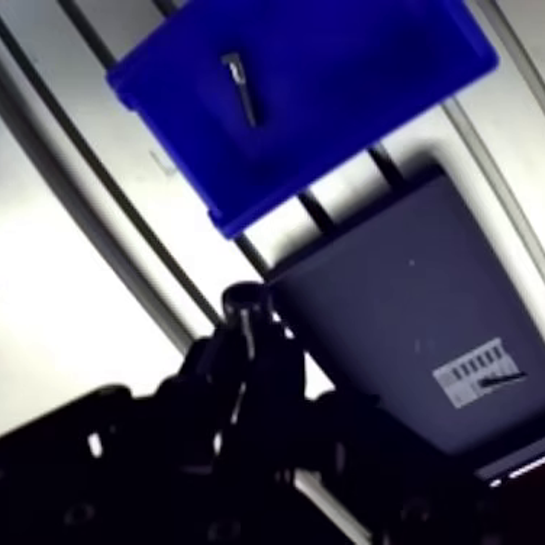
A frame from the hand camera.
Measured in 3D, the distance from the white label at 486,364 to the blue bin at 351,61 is 20.9 cm.
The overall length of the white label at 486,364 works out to 5.0 cm.
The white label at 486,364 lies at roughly 35.9 cm from the camera.
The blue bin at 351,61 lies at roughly 28.9 cm from the camera.
